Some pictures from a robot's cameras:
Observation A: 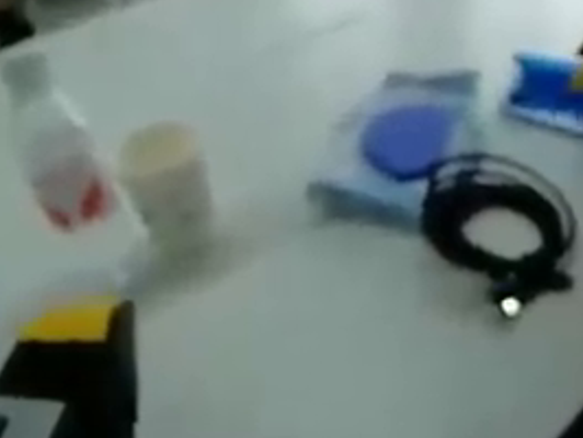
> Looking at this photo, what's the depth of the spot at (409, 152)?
The depth is 15.1 inches.
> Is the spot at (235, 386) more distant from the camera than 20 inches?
no
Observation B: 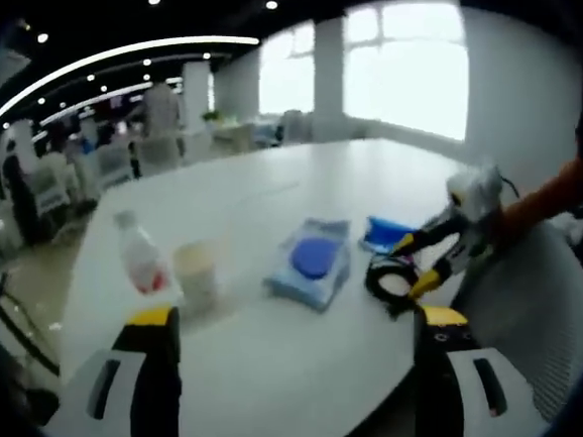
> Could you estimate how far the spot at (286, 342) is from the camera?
Somewhere near 9.7 inches.
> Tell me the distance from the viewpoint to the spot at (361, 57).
The depth is 87.5 inches.
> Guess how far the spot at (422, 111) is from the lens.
The depth is 76.3 inches.
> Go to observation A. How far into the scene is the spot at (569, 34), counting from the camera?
It's about 21.7 inches away.
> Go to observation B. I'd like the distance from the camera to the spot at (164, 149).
Looks like 70.0 inches.
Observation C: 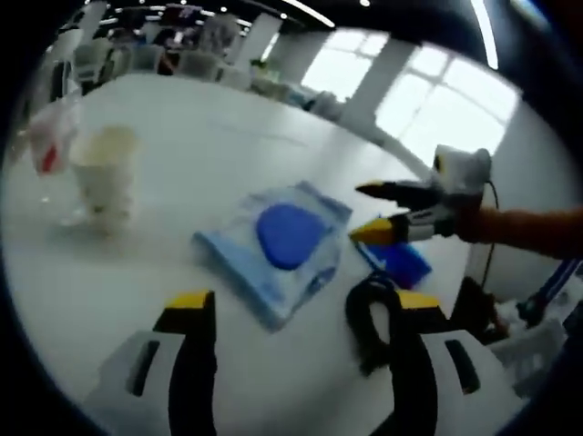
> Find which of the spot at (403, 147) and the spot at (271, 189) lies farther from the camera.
The spot at (403, 147) is further away.
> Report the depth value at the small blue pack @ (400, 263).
Close to 10.3 inches.
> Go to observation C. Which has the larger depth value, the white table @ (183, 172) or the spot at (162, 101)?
It would be the spot at (162, 101).
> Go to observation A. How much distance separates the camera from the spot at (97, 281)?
Maybe 13.4 inches.
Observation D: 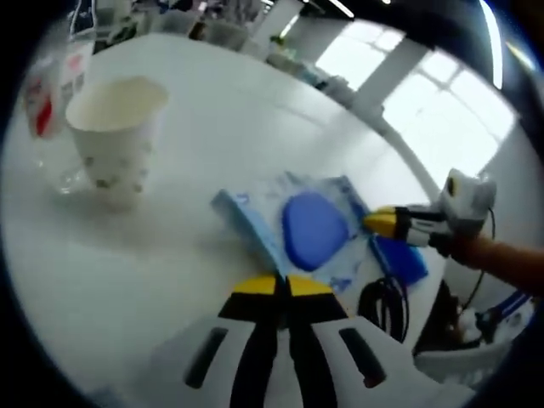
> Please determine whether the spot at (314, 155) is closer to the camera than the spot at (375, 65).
yes
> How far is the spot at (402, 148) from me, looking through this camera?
It's roughly 80.6 inches from the lens.
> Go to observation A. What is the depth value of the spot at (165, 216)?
12.5 inches or so.
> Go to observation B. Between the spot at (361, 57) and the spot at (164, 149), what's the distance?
Around 107.3 inches, point to point.
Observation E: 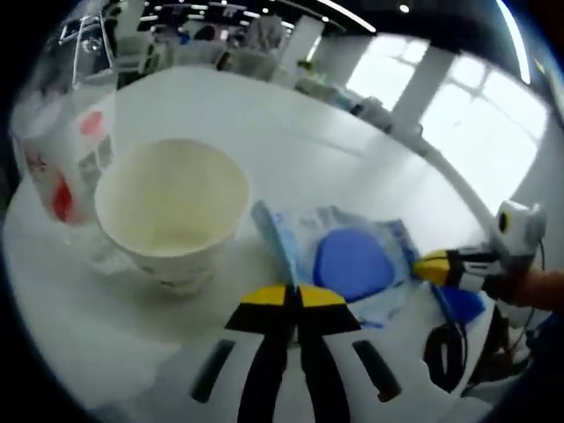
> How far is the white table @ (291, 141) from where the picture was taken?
The camera is 13.1 inches from the white table @ (291, 141).
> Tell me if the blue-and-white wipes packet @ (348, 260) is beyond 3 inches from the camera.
yes
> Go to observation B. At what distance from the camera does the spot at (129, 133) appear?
Roughly 82.3 inches.
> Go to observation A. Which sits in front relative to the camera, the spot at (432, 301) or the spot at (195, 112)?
The nearer one is the spot at (432, 301).
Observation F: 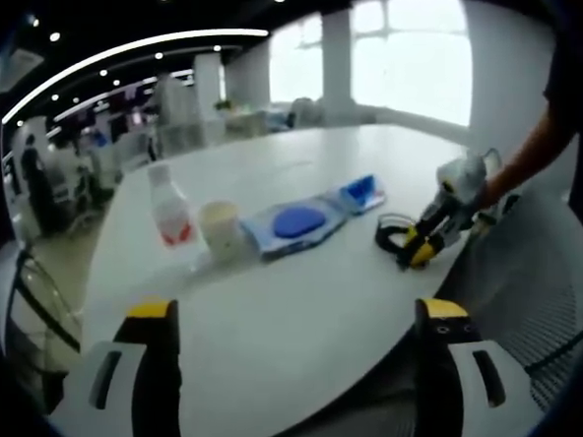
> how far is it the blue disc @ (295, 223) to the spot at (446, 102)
Roughly 99.7 inches.
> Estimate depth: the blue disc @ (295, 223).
The blue disc @ (295, 223) sits about 15.5 inches away.
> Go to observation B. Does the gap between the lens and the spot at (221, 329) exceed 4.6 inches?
yes
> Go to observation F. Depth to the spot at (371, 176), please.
About 20.0 inches from the camera.
